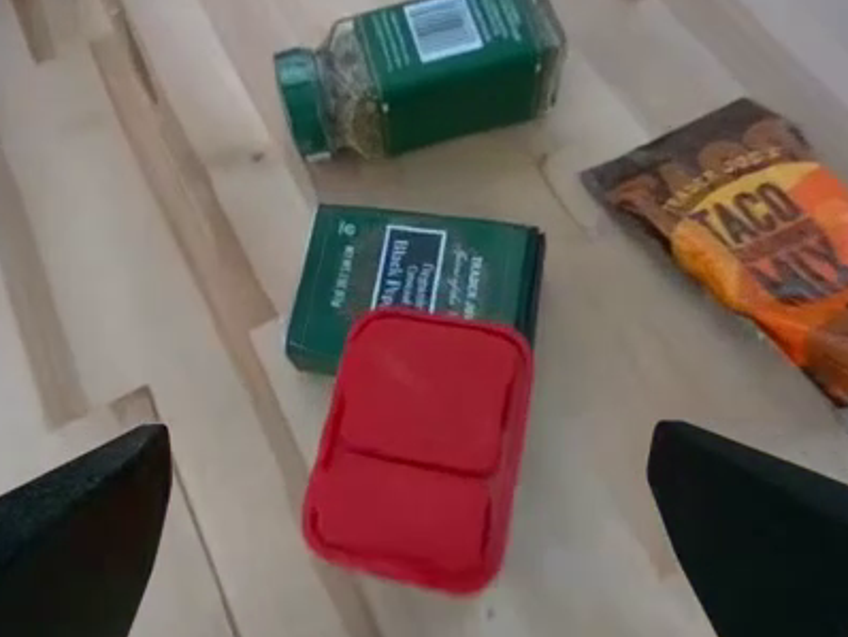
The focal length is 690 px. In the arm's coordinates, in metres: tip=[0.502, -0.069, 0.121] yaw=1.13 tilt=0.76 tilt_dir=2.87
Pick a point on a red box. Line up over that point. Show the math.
Red box: pixel (422, 448)
Where the gripper would land: (431, 501)
Error right in the picture ≈ -0.002 m
Error up in the picture ≈ 0.013 m
Picture right, in the arm's axes = (cos(yaw), sin(yaw)) = (cos(1.13), sin(1.13)) = (0.427, 0.904)
Picture up, in the arm's axes = (-sin(yaw), cos(yaw)) = (-0.904, 0.427)
Move = error right × picture right + error up × picture up = -0.002 × (0.427, 0.904) + 0.013 × (-0.904, 0.427) = (-0.013, 0.004) m
Goal = tip + move = (0.502, -0.069) + (-0.013, 0.004) = (0.489, -0.065) m
Distance to move = √((-0.013)² + 0.004²) = 0.014 m
Lined up already (within 0.02 m)? 0.014 < 0.02, so yes
